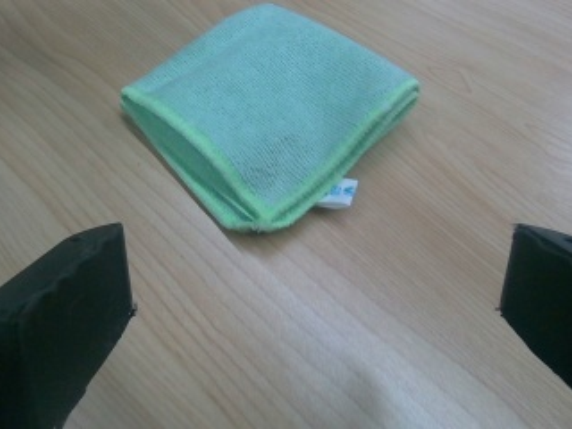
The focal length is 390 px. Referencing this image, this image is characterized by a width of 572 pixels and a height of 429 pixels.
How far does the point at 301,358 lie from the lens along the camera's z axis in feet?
0.531

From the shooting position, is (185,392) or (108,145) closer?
(185,392)

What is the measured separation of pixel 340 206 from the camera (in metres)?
0.190

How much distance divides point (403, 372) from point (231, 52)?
0.609 feet

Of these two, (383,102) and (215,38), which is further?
(215,38)

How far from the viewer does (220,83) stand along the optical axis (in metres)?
0.206

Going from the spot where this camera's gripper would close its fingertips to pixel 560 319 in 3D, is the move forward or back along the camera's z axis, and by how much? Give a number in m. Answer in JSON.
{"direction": "back", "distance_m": 0.039}

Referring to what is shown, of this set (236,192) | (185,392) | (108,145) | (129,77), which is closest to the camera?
(185,392)

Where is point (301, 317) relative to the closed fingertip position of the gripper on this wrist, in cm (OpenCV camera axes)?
(0.0, 3.9, 5.8)

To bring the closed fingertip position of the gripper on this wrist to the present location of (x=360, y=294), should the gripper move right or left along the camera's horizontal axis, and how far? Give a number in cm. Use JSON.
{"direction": "right", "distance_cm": 2.6}

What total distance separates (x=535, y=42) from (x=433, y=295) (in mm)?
211

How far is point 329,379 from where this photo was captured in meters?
0.158

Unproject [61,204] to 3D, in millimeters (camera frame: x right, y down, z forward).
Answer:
(-115, -5, 196)

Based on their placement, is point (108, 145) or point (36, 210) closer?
point (36, 210)

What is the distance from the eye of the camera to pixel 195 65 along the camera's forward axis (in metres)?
0.218

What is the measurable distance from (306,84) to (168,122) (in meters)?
0.075

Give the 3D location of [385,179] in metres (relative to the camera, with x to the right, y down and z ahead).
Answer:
(0.053, -0.019, 0.208)

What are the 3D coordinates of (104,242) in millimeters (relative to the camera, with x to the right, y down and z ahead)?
(-35, 5, 75)

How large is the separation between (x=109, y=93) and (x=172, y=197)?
0.090m

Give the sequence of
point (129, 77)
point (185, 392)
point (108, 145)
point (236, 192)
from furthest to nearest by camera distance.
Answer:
point (129, 77) > point (108, 145) > point (236, 192) > point (185, 392)

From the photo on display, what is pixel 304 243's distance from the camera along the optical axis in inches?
7.41

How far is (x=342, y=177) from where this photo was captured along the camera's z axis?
0.196m

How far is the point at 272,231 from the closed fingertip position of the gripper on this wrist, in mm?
80

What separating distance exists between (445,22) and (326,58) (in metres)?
0.125

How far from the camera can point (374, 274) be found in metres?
0.181

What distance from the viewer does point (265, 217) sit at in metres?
0.178

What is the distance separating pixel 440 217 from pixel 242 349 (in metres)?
0.116
